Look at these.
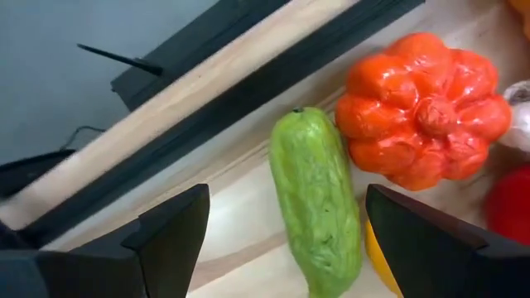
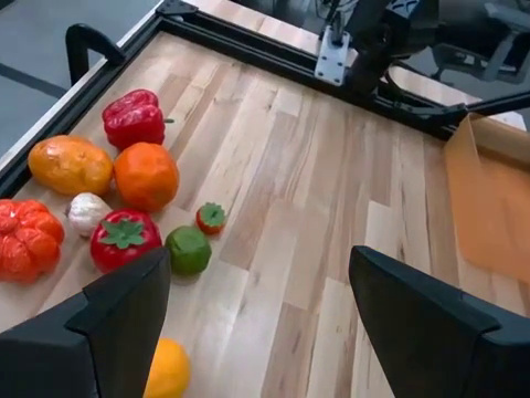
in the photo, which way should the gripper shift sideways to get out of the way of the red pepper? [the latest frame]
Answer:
right
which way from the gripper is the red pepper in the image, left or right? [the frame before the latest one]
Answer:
right
